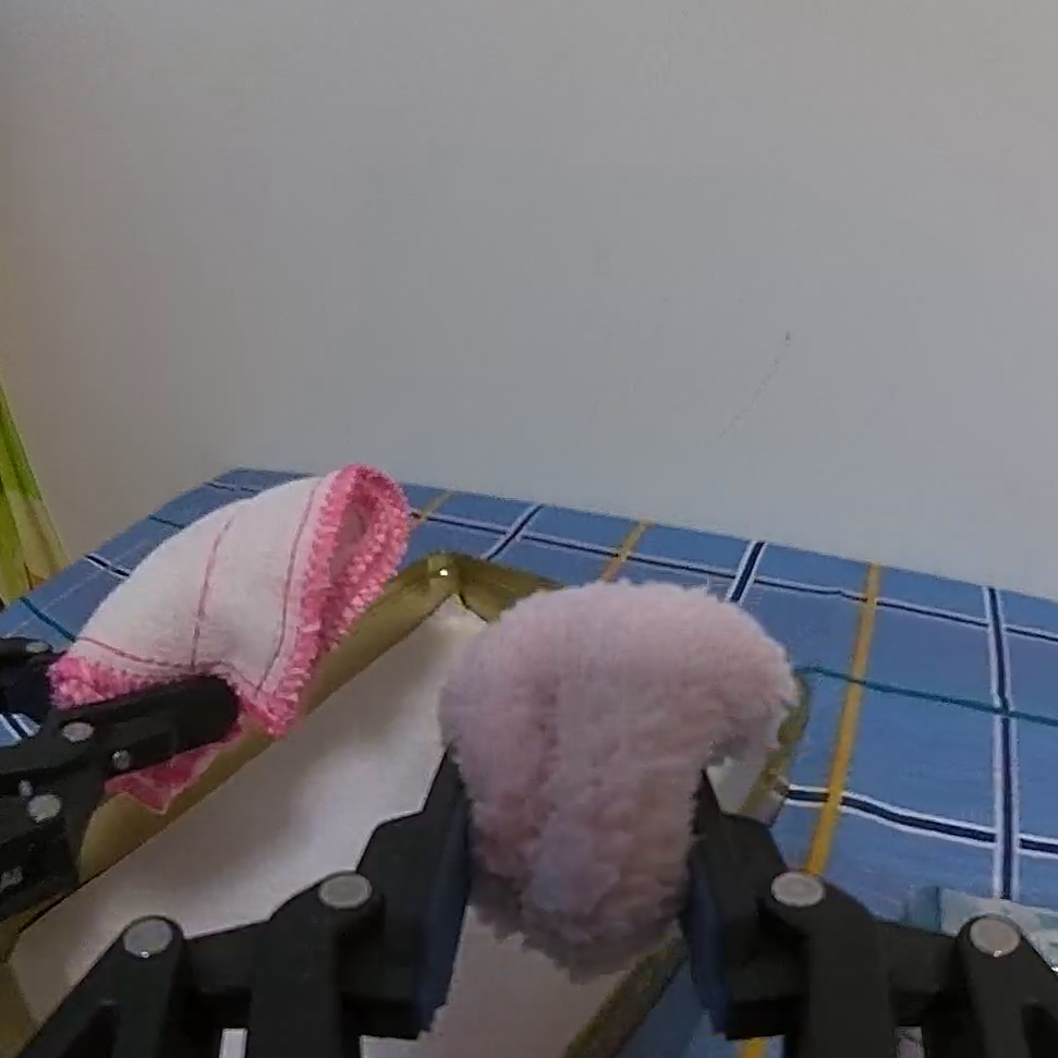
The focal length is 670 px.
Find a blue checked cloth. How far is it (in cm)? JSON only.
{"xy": [1006, 744], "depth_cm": 25.8}
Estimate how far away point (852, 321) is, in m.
0.303
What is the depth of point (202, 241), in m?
0.447
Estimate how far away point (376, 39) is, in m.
0.304
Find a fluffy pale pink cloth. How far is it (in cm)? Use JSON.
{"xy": [587, 709], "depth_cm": 9.7}
